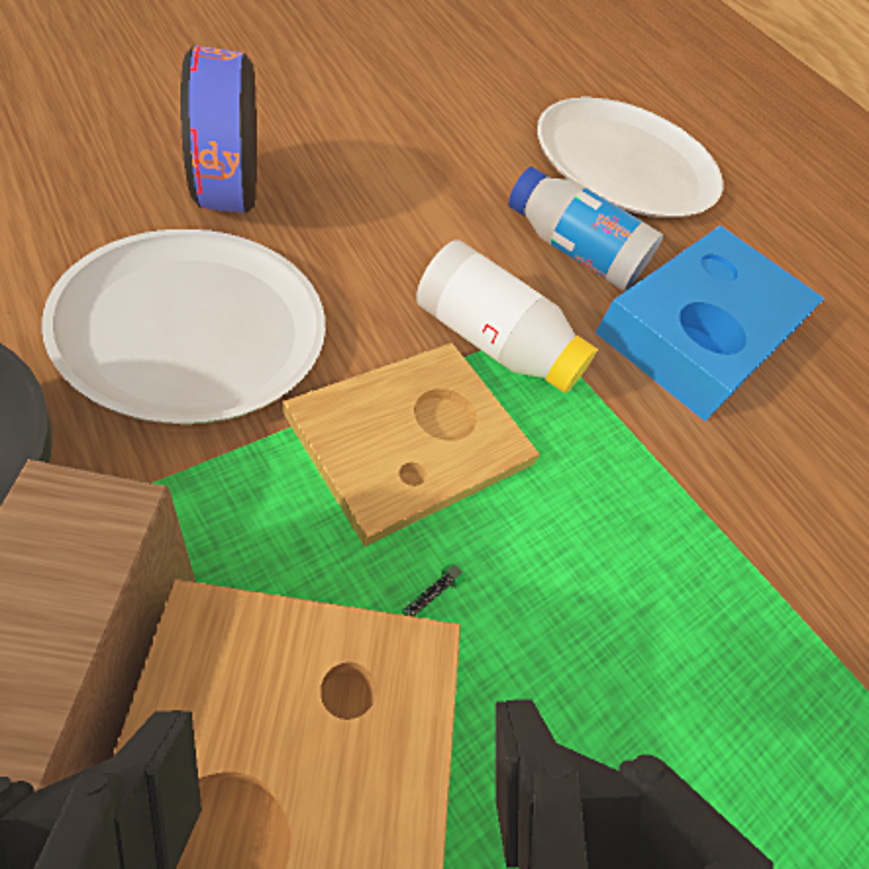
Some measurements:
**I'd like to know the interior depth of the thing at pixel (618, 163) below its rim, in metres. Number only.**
0.01

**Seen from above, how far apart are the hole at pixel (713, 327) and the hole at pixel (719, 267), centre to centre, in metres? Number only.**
0.06

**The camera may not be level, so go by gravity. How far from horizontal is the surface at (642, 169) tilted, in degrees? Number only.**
0

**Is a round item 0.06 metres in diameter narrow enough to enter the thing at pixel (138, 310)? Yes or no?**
yes

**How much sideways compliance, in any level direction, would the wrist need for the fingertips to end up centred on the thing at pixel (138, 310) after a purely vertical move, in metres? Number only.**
0.24

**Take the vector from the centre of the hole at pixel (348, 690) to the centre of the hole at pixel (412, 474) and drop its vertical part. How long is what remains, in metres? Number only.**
0.12

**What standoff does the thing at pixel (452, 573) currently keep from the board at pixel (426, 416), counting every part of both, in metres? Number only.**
0.03

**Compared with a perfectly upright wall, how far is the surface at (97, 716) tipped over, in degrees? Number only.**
0

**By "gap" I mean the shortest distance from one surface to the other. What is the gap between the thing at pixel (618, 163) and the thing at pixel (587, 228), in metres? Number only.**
0.04

